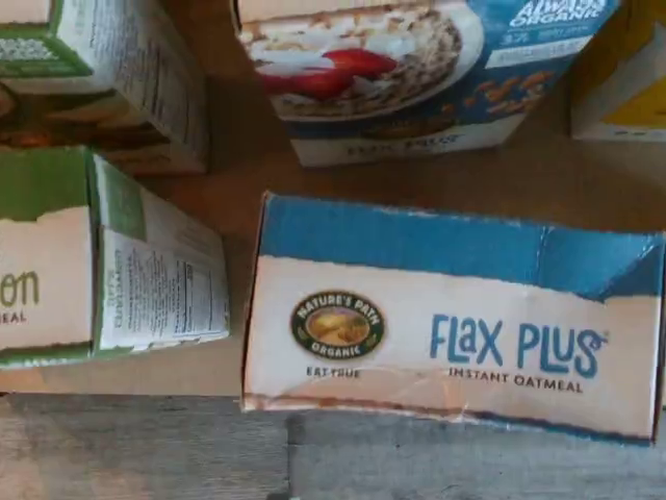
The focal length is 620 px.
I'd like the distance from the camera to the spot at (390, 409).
18.8 centimetres
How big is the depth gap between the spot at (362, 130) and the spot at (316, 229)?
11.6 centimetres
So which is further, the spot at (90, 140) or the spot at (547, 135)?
the spot at (547, 135)
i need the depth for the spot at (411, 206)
39.4 centimetres
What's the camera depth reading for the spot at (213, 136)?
40.1 centimetres
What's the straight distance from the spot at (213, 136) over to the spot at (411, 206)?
13.3 centimetres
